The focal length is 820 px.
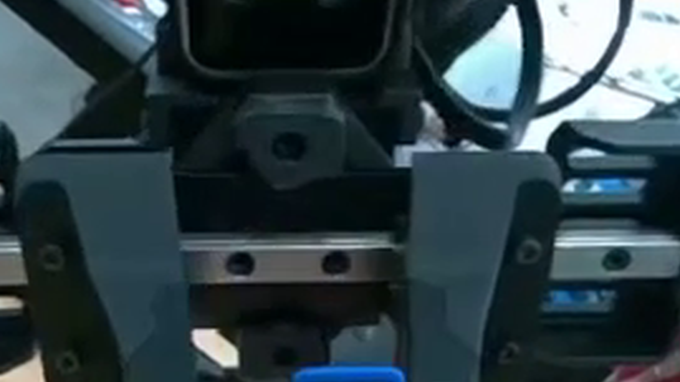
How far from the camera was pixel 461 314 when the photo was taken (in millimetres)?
143

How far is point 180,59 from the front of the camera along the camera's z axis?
0.174m

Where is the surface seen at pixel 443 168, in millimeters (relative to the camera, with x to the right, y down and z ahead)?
(19, -4, 157)

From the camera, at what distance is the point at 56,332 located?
0.507 ft

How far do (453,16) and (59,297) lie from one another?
14.3 centimetres

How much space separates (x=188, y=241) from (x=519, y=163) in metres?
0.069

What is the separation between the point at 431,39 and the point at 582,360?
101mm

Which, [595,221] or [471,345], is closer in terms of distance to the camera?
[471,345]

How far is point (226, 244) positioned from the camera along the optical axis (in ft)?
0.559

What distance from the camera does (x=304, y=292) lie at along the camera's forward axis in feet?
0.593

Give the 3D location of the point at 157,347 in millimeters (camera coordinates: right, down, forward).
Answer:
(-30, 26, 131)

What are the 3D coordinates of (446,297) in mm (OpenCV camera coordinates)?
(18, 19, 145)

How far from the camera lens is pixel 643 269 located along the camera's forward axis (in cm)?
18.2

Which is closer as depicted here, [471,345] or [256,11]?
[471,345]

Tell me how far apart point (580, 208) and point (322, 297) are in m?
0.060

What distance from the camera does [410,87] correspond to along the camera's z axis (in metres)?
0.186

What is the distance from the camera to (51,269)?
5.85 inches

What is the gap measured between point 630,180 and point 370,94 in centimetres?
5.8

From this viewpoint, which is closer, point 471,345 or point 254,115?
point 471,345

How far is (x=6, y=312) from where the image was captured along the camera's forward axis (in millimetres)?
183

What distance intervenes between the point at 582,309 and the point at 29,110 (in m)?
3.551
